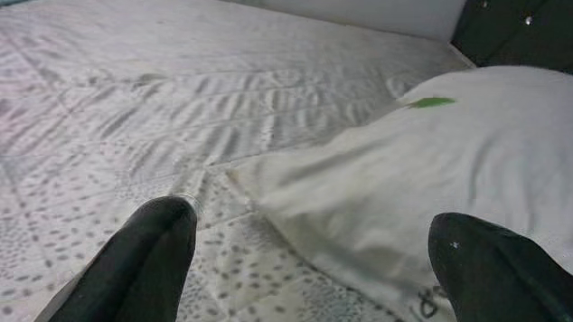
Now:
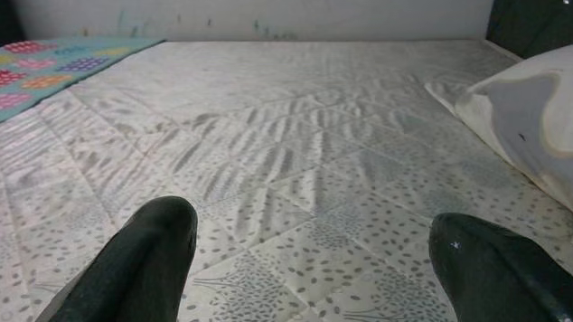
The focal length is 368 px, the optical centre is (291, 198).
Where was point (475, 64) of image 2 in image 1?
[437, 67]
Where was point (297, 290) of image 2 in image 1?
[219, 296]
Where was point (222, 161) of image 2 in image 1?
[160, 133]
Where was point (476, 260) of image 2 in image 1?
on the gripper
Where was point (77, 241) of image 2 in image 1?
out of view
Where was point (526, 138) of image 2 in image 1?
hidden
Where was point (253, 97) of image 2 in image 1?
[208, 63]
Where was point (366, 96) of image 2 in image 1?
[327, 82]
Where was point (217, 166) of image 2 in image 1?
[153, 139]
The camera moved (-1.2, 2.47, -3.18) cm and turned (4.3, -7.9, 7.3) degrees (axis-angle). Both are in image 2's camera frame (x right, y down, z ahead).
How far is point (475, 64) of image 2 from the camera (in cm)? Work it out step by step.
Match in image 1: (437, 67)
Lens distortion: small
Corrected for the turn = (437, 67) rotated by (-4.3, 7.9, -7.3) degrees = (477, 69)
Disparity in y = 69 - 64 = 5 px, too small to triangulate
Depth by eye: about 103.0 cm
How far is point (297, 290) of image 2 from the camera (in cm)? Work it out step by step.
Match in image 1: (219, 296)
Lens distortion: small
Corrected for the turn = (219, 296) rotated by (-4.3, 7.9, -7.3) degrees = (284, 330)
Disparity in y = 330 - 290 = 40 px
Pixels from centre = 330 - 198 = 132 px
Depth = (focal length * move down - pixels from centre * move ahead) / disparity = (368 * 2.47 - 132 * (-3.18)) / 40 = (908.96 - (-419.76)) / 40 = 1328.72 / 40 = 33.2 cm
